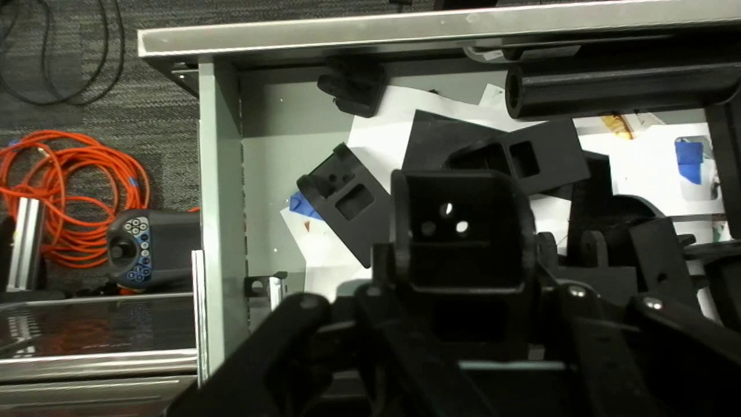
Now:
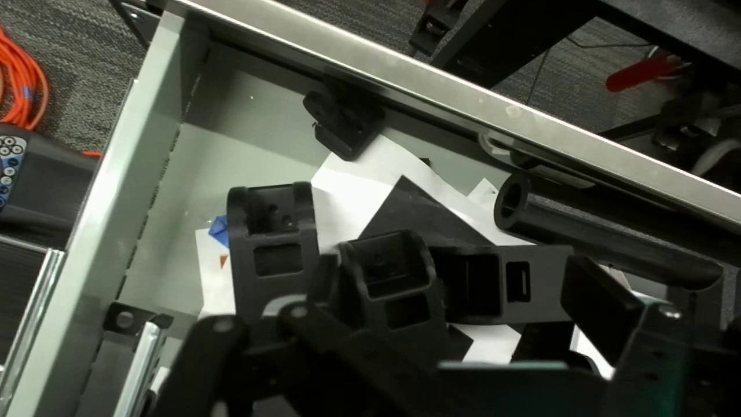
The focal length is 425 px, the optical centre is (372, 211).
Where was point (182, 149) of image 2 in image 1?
[249, 157]
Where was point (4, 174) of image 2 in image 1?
[142, 248]
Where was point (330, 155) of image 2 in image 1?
[355, 118]
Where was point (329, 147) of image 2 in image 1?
[351, 112]
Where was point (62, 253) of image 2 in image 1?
[201, 252]
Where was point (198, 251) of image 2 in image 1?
[287, 225]
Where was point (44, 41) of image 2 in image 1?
[128, 136]
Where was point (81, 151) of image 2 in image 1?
[187, 210]
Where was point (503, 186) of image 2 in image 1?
[506, 83]
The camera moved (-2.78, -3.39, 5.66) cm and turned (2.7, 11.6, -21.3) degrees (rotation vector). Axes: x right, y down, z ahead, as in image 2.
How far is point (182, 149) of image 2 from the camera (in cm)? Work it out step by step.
Same point in image 1: (249, 157)
Lens distortion: small
With the camera's turn undone = (249, 157) rotated by (-2.7, -11.6, 21.3) degrees = (179, 113)
Disparity in y = 113 - 149 = -36 px
Pixels from centre = 113 - 211 = -98 px
Depth = (focal length · move down - pixels from centre · move ahead) / disparity = (425 · (-3.39) - (-98) · 5.66) / (-36) = (-1440.75 - (-554.68)) / (-36) = -886.07 / (-36) = 24.6 cm
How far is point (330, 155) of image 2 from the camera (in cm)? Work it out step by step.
Same point in image 1: (355, 118)
Lens distortion: small
With the camera's turn undone = (355, 118) rotated by (-2.7, -11.6, 21.3) degrees = (302, 121)
Disparity in y = 121 - 155 = -34 px
Pixels from centre = 121 - 211 = -90 px
Depth = (focal length · move down - pixels from centre · move ahead) / disparity = (425 · (-3.39) - (-90) · 5.66) / (-34) = (-1440.75 - (-509.4)) / (-34) = -931.35 / (-34) = 27.4 cm
